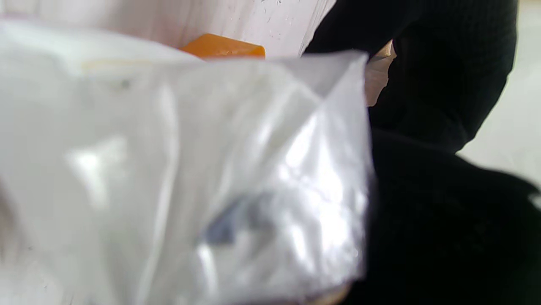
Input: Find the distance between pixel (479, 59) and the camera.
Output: 9.1 cm.
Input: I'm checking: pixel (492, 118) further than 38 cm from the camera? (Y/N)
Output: Y.
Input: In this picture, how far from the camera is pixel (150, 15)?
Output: 17.4 cm.
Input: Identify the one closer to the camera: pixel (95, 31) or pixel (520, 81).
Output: Pixel (95, 31).
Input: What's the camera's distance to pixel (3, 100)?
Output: 11.6 cm.
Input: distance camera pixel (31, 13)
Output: 11.9 cm.
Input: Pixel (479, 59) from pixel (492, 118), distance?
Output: 61.7 cm.
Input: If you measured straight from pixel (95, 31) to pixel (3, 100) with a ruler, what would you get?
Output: 6.4 cm.
